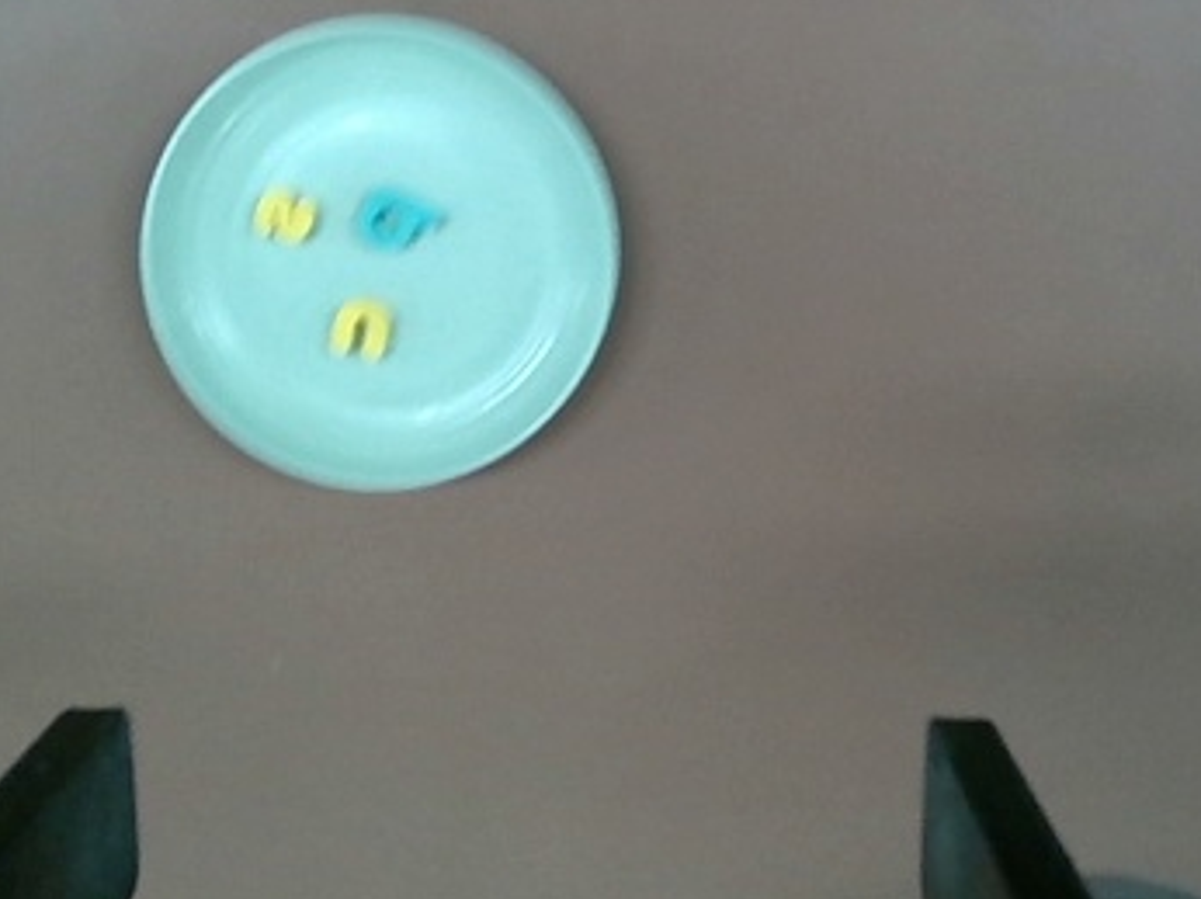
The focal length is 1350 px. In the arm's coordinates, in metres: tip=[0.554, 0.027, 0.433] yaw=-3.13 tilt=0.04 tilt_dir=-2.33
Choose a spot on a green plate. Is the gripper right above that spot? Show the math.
Green plate: at (456, 185)
Where the gripper would land: (566, 314)
Offset right in the picture ≈ -0.047 m
Offset up in the picture ≈ 0.056 m
Picture right, in the arm's axes = (cos(yaw), sin(yaw)) = (cos(-3.13), sin(-3.13)) = (-1.000, -0.012)
Picture up, in the arm's axes = (-sin(yaw), cos(yaw)) = (0.012, -1.000)
Move = offset right * picture right + offset up * picture up = -0.047 * (-1.000, -0.012) + 0.056 * (0.012, -1.000) = (0.048, -0.055) m
New position = tip + move = (0.554, 0.027) + (0.048, -0.055) = (0.602, -0.028) m
Length of the move = sqrt(0.048^2 + (-0.055)^2) = 0.073 m
Lined up (within 0.02 m)? 0.073 >= 0.02, so no
